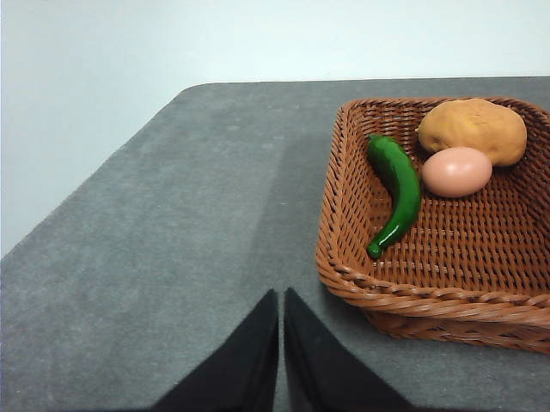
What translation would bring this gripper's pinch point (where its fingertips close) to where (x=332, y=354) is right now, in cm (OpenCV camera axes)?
(1.0, 0.2, -4.0)

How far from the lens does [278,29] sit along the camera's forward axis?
67.4 cm

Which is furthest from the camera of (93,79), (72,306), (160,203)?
(93,79)

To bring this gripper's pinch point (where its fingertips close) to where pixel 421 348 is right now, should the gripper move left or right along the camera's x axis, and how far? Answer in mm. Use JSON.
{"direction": "right", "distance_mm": 84}

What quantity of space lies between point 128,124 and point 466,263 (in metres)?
0.706

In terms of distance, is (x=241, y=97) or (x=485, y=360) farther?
(x=241, y=97)

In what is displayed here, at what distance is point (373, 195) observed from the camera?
1.179 ft

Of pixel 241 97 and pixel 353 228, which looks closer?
pixel 353 228

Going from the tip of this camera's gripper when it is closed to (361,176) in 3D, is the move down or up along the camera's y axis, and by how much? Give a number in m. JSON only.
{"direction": "up", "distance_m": 0.057}

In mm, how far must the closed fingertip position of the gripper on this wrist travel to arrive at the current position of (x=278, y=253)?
195

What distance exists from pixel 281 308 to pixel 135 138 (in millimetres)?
379

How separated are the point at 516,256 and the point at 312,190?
185mm

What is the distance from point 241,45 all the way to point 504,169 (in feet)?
1.619

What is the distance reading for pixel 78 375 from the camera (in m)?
0.236

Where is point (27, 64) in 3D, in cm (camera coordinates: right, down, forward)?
(-47.7, -26.7, 73.6)

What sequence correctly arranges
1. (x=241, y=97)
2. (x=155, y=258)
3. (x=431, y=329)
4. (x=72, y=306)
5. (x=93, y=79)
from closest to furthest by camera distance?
(x=431, y=329) → (x=72, y=306) → (x=155, y=258) → (x=241, y=97) → (x=93, y=79)

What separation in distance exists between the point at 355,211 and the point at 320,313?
3.29 inches

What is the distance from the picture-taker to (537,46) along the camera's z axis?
0.642 metres

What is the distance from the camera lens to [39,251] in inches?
13.34

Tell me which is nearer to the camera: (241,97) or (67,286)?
(67,286)

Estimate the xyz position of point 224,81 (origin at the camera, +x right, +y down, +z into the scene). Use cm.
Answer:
(-10.5, -23.4, 72.7)

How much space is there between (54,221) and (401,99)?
37.4 centimetres

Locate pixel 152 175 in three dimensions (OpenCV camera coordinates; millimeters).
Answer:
(-146, -35, 443)

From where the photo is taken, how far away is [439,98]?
0.409 meters

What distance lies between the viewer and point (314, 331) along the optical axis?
0.304 ft

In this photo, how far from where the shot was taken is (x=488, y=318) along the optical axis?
18.6 centimetres

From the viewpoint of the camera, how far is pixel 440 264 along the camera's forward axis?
282 millimetres
